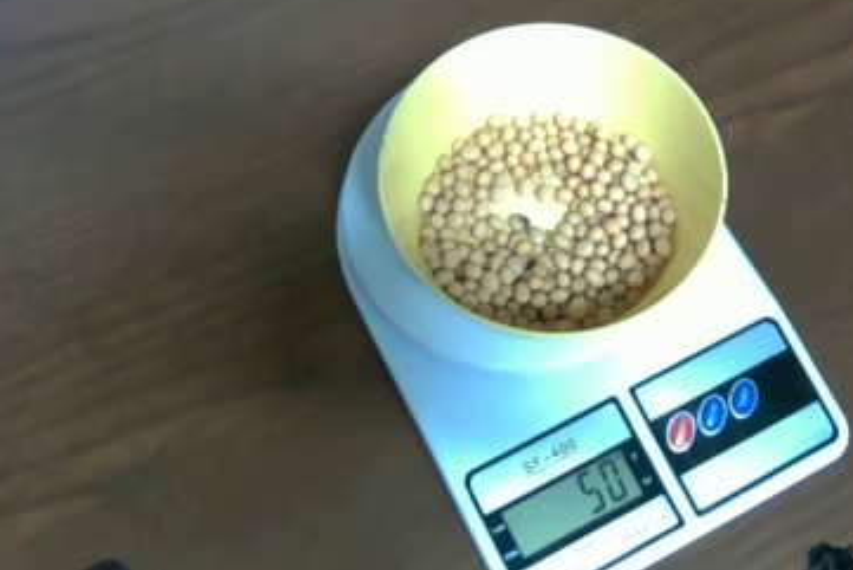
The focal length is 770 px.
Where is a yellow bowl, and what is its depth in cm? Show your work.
Position in the image: (530, 69)
Edges: (434, 61), (668, 295)
Apparent size = √((668 − 434)² + (295 − 61)²) = 331 px
Real size ≈ 11.8 cm
Distance from the camera = focal length × real size / apparent size = 770 × 11.8 / 331 = 27.5 cm
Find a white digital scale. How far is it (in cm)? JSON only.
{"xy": [608, 450], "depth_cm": 29.6}
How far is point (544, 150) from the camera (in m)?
0.305
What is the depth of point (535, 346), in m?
0.258
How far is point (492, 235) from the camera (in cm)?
29.2
